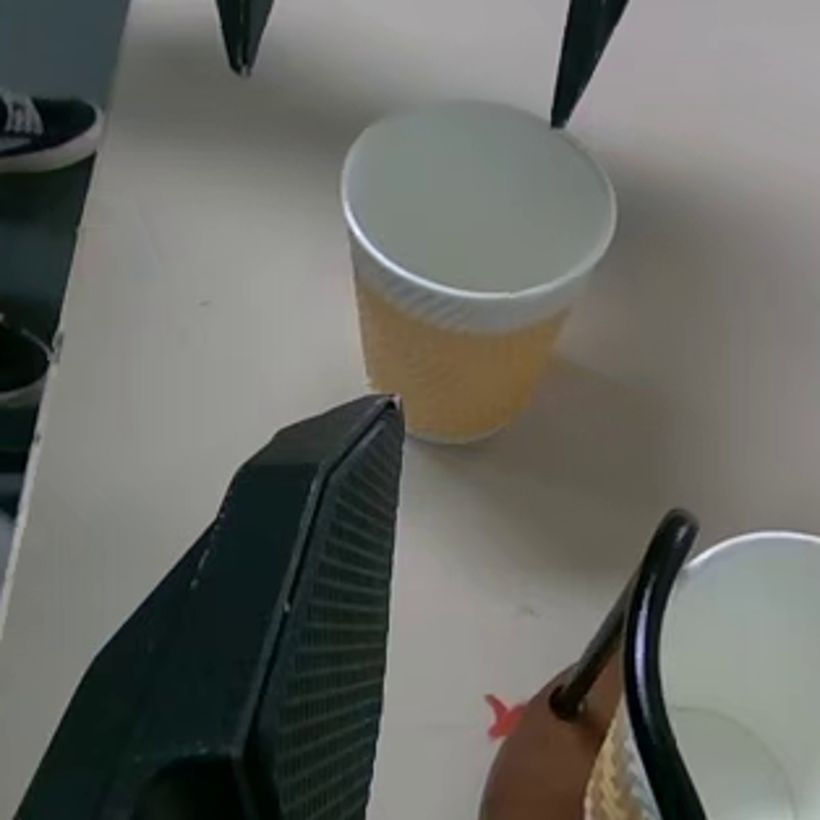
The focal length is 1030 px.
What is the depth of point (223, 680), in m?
0.062
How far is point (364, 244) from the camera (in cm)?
24.8
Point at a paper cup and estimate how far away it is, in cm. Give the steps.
Location: (479, 212)
Opposite edges: (465, 102), (508, 421)
Size in the image = √((508 - 465)² + (421 - 102)²) = 322 px
Actual size ≈ 9.5 cm
Depth = focal length · actual size / size in the image = 1030 · 9.5 / 322 = 30.4 cm
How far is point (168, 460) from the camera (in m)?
0.293
